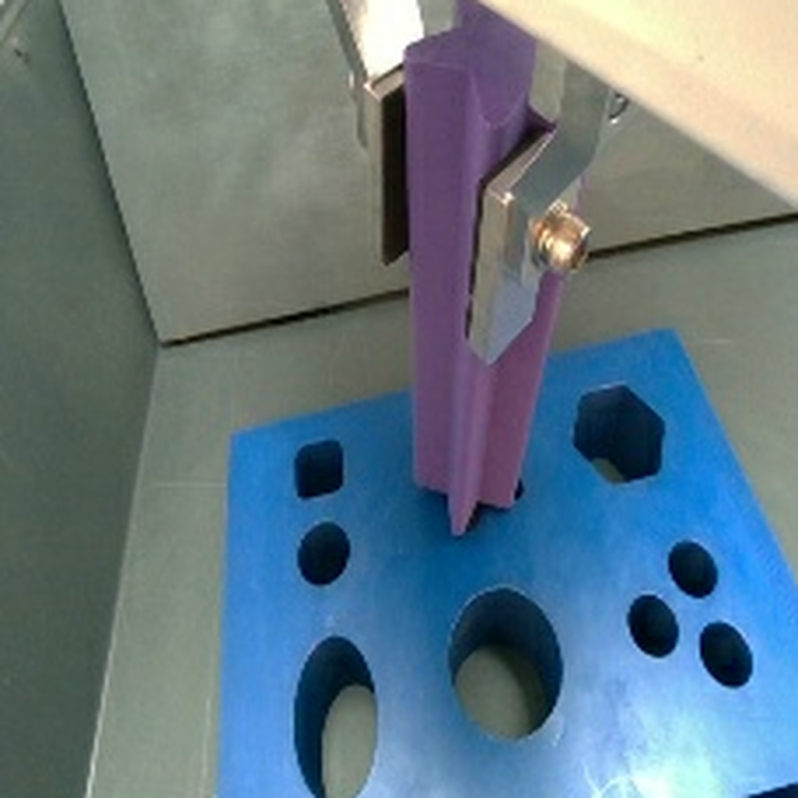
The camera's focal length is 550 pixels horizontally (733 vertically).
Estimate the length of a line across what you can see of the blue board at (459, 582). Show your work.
Real size: about 23.0 cm
Edges: (229, 582), (792, 582)
Apparent size = 792 - 229 = 563 px
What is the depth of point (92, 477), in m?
0.293
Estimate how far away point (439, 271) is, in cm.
14.9
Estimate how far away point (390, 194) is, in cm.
13.6
